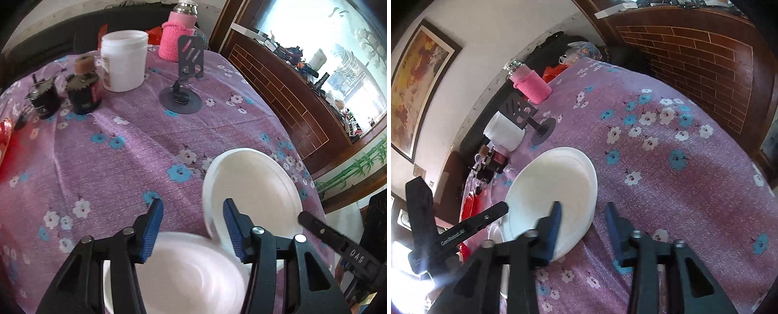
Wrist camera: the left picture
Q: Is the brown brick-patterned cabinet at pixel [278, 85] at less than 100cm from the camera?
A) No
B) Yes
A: B
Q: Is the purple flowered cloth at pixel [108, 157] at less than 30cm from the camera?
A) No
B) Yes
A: B
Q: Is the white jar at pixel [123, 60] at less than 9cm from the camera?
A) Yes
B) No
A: B
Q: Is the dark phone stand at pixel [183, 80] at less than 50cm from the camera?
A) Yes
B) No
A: A
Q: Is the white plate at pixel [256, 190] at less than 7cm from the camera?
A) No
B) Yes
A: A
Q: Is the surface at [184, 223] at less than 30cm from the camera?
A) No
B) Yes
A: B
